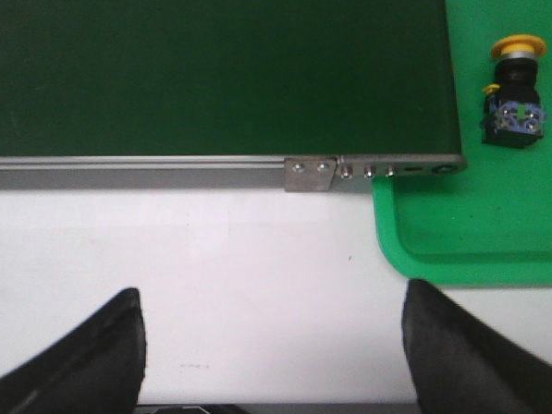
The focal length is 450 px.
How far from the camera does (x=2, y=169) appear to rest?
0.956 feet

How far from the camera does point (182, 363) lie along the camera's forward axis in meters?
0.314

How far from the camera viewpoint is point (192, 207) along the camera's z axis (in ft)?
1.120

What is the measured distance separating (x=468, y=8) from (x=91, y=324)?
1.303 feet

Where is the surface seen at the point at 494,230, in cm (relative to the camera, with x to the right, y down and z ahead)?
(15.8, 1.7, 33.4)

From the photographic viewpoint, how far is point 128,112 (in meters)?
0.287

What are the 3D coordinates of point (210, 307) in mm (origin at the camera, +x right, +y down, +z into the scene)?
(-46, 71, 324)

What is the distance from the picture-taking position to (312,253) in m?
0.333

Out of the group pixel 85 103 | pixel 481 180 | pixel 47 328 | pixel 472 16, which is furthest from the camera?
pixel 472 16

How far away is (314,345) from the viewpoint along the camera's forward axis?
12.50 inches

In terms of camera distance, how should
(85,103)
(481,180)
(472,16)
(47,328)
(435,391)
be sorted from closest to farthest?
(435,391) < (85,103) < (47,328) < (481,180) < (472,16)

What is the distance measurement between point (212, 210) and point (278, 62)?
11.8 centimetres

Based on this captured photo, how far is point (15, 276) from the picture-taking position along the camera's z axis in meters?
0.328

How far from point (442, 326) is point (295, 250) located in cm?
24.1

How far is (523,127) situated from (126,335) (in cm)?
31.5

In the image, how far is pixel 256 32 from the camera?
0.299 metres

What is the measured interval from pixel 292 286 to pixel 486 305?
135mm

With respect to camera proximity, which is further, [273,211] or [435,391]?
[273,211]

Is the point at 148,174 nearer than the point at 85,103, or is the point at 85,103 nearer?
the point at 85,103

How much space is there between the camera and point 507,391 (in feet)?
0.232

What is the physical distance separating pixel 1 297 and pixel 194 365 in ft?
0.479

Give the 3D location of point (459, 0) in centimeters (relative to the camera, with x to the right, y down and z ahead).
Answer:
(15.3, -17.3, 38.2)

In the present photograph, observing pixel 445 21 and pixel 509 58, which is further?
pixel 509 58
